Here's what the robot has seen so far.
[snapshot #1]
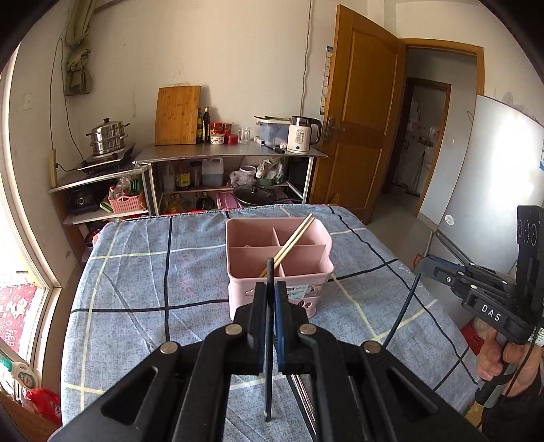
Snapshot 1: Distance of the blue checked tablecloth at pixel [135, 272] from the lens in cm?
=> 36.3 cm
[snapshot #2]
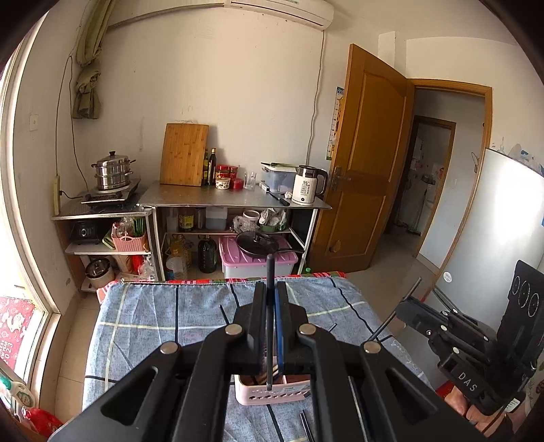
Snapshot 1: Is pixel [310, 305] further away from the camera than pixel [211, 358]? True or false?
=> True
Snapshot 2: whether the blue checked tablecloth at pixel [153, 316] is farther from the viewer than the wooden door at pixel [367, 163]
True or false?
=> False
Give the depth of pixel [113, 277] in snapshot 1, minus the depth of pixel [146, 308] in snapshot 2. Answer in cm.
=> -10.9 cm
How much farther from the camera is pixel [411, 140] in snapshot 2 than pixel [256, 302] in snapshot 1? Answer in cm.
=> 234.7 cm
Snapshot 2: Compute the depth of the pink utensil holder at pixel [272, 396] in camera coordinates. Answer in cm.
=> 28.8 cm
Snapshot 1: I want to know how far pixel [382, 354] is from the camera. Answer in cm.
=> 6.0 cm
